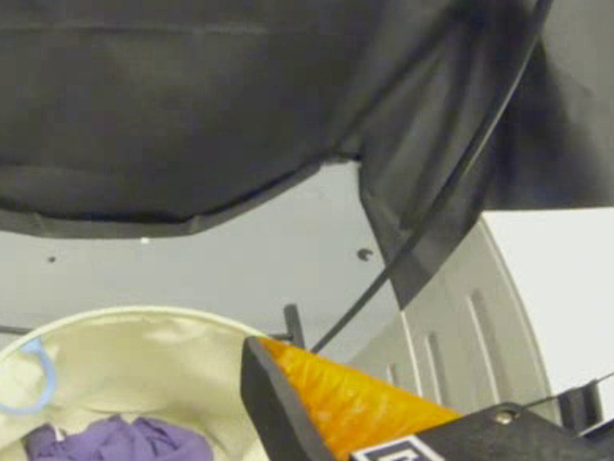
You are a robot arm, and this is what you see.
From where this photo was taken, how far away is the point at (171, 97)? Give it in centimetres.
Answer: 114.9 centimetres.
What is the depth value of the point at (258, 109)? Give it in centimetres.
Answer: 126.9 centimetres.
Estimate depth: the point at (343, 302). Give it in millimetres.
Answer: 1461 millimetres.
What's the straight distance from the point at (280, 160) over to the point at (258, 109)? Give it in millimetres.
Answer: 227 millimetres.
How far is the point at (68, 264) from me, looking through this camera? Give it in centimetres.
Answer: 133.3 centimetres.
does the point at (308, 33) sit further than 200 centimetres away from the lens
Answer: No.
